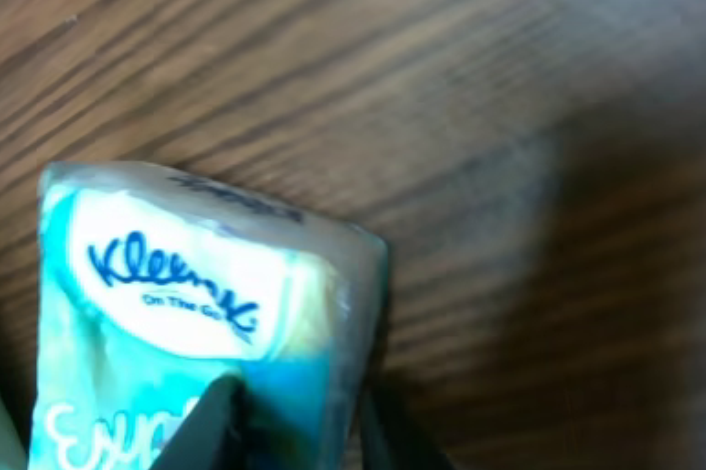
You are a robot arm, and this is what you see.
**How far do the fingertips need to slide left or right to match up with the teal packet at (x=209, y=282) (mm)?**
left 16

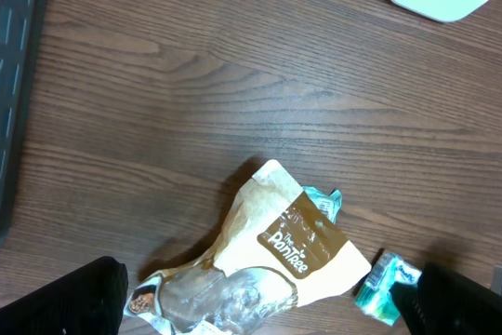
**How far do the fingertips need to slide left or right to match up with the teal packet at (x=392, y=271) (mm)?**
right 146

